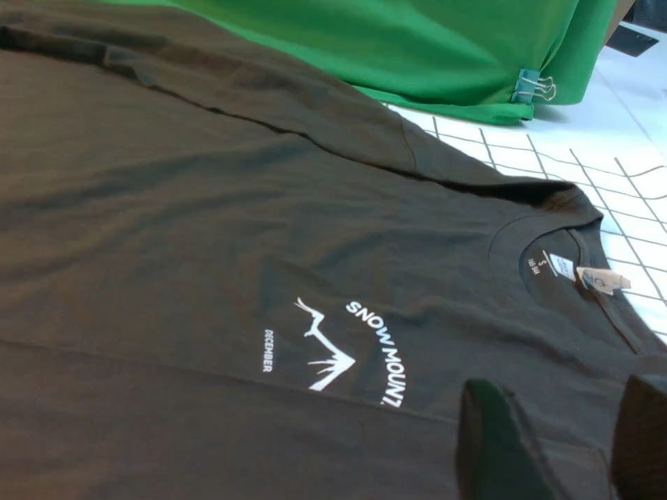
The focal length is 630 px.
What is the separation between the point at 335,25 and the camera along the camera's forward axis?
62.0 centimetres

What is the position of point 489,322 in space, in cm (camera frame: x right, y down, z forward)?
(9.4, 4.4, 37.7)

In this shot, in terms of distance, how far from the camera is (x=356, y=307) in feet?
1.188

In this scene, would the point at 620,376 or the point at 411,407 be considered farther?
the point at 620,376

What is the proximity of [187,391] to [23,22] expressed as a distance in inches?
16.59

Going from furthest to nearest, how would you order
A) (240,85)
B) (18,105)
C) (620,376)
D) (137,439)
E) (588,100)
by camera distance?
(588,100), (240,85), (18,105), (620,376), (137,439)

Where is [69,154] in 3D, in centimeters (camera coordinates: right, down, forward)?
(-17.3, -6.3, 41.7)

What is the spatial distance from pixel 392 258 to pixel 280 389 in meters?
0.139

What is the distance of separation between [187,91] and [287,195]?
160mm

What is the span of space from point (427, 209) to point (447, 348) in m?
0.143

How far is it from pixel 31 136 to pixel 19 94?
2.26 inches

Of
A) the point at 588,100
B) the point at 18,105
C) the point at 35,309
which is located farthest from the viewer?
the point at 588,100

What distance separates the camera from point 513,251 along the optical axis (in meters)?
0.450

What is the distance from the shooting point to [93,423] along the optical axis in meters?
0.262

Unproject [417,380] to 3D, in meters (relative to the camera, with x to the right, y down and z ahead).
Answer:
(0.044, 0.068, 0.327)

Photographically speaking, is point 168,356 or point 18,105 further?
point 18,105

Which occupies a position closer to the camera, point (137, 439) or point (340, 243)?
point (137, 439)

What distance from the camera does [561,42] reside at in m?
0.631

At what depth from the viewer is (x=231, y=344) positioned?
31.6cm

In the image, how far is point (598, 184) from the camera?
1.884 feet

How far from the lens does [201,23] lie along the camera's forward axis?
0.587m

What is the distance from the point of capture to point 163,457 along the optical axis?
25.7 centimetres

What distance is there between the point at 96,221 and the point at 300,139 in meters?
0.194
